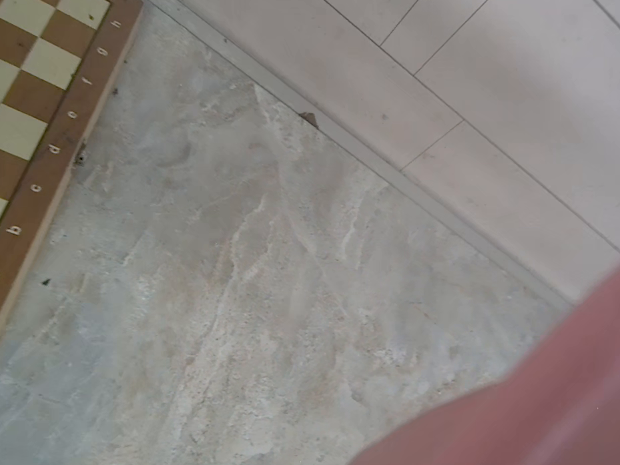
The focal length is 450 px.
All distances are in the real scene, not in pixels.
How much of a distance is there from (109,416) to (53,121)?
167mm

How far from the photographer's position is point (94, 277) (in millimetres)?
278

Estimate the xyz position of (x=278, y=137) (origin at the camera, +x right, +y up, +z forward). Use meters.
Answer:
(-0.028, 0.075, 0.384)

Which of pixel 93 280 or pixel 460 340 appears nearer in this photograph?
pixel 93 280

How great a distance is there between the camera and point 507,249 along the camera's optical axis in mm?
503

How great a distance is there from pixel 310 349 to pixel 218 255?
0.094 meters

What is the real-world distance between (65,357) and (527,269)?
1.517 feet

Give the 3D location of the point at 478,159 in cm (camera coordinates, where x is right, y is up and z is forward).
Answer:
(16.1, 6.4, 43.3)

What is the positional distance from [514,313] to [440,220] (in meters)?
0.118

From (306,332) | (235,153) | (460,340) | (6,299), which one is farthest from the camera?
(460,340)

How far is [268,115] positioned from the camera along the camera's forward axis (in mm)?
387

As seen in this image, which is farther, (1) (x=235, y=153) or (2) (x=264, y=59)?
(2) (x=264, y=59)

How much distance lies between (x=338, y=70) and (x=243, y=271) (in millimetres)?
197

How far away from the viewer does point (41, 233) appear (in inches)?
9.91

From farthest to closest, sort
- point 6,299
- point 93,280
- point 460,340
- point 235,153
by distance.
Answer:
1. point 460,340
2. point 235,153
3. point 93,280
4. point 6,299

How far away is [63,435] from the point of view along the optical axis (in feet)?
0.801

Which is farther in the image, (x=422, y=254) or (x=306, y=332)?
(x=422, y=254)

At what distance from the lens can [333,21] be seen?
0.376m

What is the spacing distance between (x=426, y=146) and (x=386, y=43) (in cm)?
10.7

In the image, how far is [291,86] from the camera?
421mm

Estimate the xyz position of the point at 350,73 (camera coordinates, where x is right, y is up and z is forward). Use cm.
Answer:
(3.6, 13.3, 40.9)

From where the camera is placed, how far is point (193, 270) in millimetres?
311

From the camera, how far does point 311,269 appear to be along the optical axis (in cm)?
35.7
